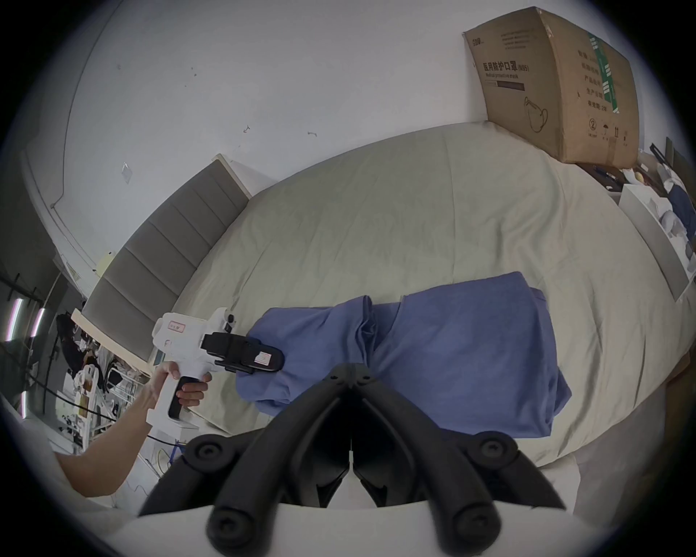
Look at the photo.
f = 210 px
Query: Which object lies further away from the lens, the point at (281, 288) or the point at (422, 149)?
(a) the point at (422, 149)
(b) the point at (281, 288)
Result: a
Query: Is the separation between the point at (378, 362) and the camera under 300 mm?
(a) No
(b) Yes
Result: b
Query: the depth at the point at (345, 242)?
(a) 423 mm
(b) 1456 mm
(c) 639 mm
(d) 964 mm
Result: a
Query: Quick one: depth of the point at (362, 402)?
(a) 76 mm
(b) 162 mm
Result: a
Query: Checking: how far is the point at (413, 229) from my camera right now?
(a) 1089 mm
(b) 631 mm
(c) 366 mm
Result: c
